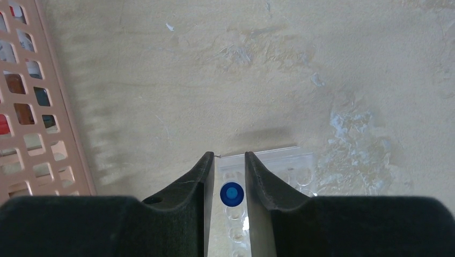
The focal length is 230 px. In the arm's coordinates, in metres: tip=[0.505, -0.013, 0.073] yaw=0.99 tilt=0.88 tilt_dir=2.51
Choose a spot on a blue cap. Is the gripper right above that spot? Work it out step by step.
Blue cap: pixel (231, 193)
Going straight down, the gripper lands at: (225, 148)
Offset right in the picture ≈ 0.000 m
Offset up in the picture ≈ -0.016 m
Picture right, in the arm's axes = (cos(yaw), sin(yaw)) = (cos(0.99), sin(0.99)) = (0.549, 0.836)
Picture up, in the arm's axes = (-sin(yaw), cos(yaw)) = (-0.836, 0.549)
Move = offset right × picture right + offset up × picture up = 0.000 × (0.549, 0.836) + (-0.016) × (-0.836, 0.549) = (0.013, -0.009) m
Target = tip + move = (0.505, -0.013) + (0.013, -0.009) = (0.518, -0.022) m
Distance to move = √(0.013² + (-0.009)²) = 0.016 m
Lined up (within 0.02 m)? 0.016 < 0.02, so yes
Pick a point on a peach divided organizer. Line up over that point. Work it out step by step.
Peach divided organizer: pixel (43, 165)
Going straight down, the gripper lands at: (225, 148)
Offset right in the picture ≈ -0.130 m
Offset up in the picture ≈ -0.009 m
Picture right, in the arm's axes = (cos(yaw), sin(yaw)) = (cos(0.99), sin(0.99)) = (0.549, 0.836)
Picture up, in the arm's axes = (-sin(yaw), cos(yaw)) = (-0.836, 0.549)
Move = offset right × picture right + offset up × picture up = -0.130 × (0.549, 0.836) + (-0.009) × (-0.836, 0.549) = (-0.064, -0.114) m
Target = tip + move = (0.505, -0.013) + (-0.064, -0.114) = (0.441, -0.127) m
Distance to move = √((-0.064)² + (-0.114)²) = 0.131 m
Lined up to begin with (within 0.02 m)? 0.131 ≥ 0.02, so no
